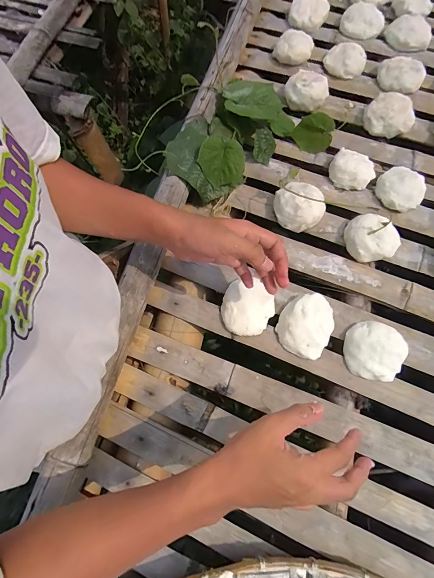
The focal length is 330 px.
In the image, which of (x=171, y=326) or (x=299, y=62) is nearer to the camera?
(x=171, y=326)

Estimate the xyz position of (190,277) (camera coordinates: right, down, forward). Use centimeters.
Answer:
(-4.5, -1.9, 54.6)

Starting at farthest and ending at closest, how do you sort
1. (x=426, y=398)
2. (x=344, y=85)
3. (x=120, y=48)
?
(x=120, y=48) > (x=344, y=85) > (x=426, y=398)

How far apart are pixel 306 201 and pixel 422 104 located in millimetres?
366

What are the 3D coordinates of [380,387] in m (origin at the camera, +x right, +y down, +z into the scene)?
(0.238, 0.143, 0.473)

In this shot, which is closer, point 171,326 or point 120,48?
point 171,326

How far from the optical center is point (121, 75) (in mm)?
1416

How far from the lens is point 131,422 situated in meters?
0.478

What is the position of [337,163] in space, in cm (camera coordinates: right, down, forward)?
(21.2, -22.1, 57.3)

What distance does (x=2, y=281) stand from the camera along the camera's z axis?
207 mm

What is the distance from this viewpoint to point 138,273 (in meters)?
0.489

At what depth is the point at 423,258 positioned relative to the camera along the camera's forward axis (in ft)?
1.754

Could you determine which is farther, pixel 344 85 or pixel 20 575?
pixel 344 85

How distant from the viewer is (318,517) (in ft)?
1.403

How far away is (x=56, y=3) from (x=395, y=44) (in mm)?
901

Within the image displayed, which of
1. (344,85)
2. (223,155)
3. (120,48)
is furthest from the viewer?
(120,48)

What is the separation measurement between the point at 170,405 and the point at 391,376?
324 mm

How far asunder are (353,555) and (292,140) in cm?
66.2

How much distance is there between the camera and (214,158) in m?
0.548

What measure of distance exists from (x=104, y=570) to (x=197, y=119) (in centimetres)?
62.3

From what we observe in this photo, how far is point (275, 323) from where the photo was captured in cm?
52.0

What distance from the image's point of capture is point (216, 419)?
0.470 metres

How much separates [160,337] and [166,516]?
260mm
